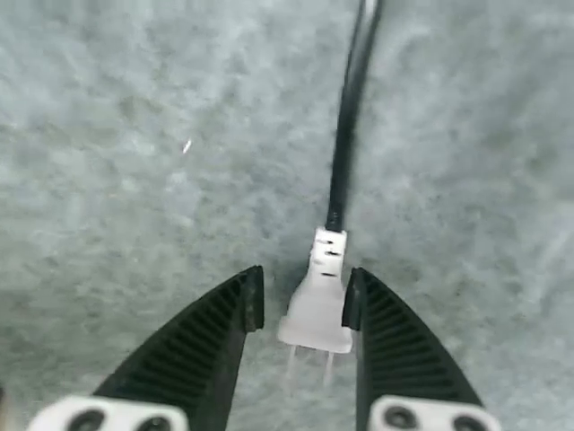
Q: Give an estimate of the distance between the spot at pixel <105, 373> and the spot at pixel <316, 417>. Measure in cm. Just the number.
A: 8.2
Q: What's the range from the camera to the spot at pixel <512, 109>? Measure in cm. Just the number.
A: 11.8
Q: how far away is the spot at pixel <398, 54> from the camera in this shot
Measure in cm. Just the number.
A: 10.9
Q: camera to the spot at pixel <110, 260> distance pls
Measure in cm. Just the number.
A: 12.6
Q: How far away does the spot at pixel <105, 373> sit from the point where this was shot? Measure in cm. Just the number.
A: 14.3
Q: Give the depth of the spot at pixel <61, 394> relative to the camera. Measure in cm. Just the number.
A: 14.5
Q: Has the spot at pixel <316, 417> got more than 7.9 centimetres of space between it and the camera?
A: yes
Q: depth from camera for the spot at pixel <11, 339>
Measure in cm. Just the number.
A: 13.4
